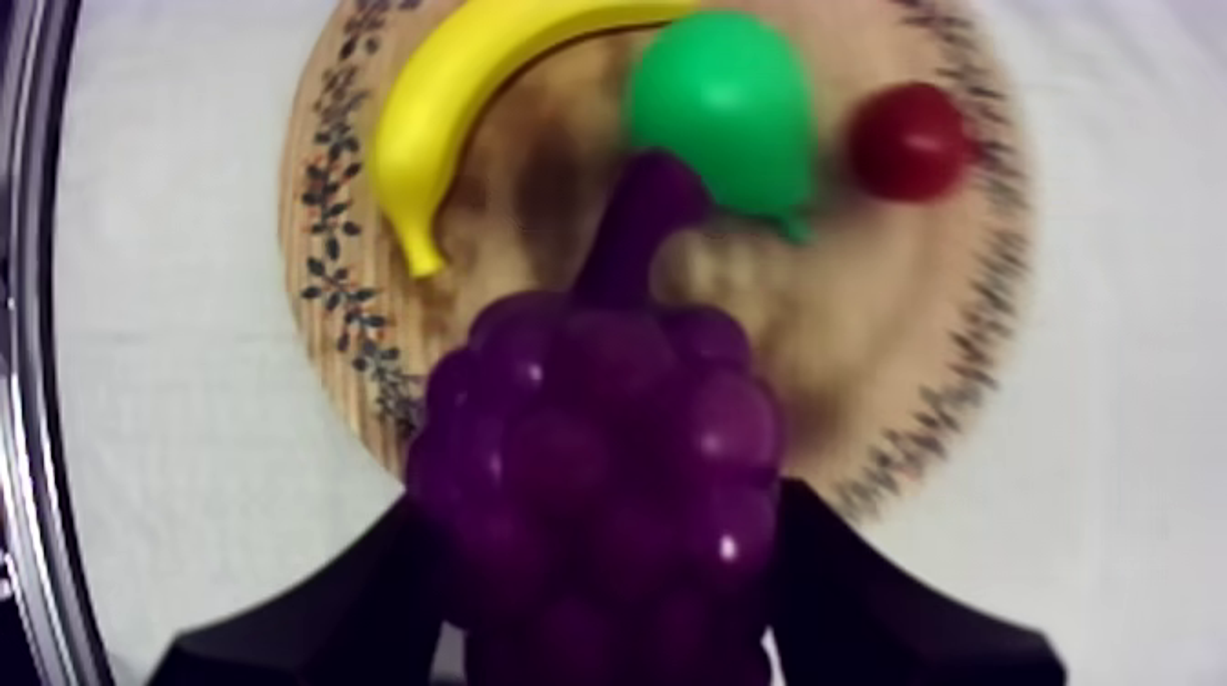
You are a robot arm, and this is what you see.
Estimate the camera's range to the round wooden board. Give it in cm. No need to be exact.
27

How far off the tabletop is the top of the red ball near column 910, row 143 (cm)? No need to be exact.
4

